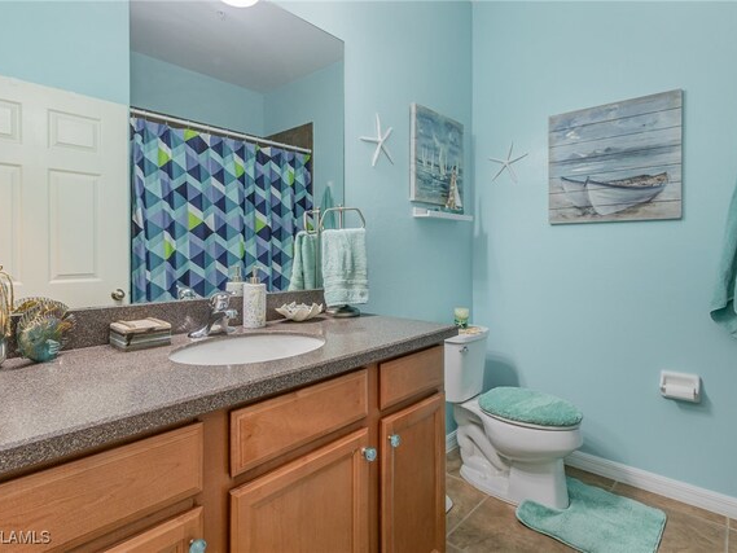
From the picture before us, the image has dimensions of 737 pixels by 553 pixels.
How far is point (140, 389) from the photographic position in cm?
73

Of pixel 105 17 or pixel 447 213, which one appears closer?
pixel 105 17

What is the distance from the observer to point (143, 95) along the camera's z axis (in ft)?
3.95

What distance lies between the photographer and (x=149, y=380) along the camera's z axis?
0.78 meters

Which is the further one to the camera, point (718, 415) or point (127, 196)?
point (718, 415)

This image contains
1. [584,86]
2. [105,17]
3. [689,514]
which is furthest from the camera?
[584,86]

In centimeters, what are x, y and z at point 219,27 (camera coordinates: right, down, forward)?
(-50, -84, 139)

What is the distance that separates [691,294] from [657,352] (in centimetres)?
31

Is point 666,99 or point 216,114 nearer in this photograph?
point 216,114

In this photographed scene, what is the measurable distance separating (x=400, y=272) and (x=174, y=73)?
1.25 meters

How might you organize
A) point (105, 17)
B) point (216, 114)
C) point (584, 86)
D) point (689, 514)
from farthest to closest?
point (584, 86) → point (689, 514) → point (216, 114) → point (105, 17)

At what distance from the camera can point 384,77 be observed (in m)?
1.95

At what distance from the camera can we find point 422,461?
50.6 inches

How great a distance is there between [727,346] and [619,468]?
30.7 inches

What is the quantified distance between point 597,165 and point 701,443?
1.40m

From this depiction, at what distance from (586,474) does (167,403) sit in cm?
222

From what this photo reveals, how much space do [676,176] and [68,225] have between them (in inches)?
92.6

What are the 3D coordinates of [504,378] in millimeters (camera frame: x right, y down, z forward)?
(827, 622, 2470)

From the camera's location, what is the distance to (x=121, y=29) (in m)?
1.15

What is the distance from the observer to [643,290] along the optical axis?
1.97 m

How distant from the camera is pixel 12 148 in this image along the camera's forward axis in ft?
3.14

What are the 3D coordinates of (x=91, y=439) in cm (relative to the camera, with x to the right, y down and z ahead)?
(-39, 23, 58)

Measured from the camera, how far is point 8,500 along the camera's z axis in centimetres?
52
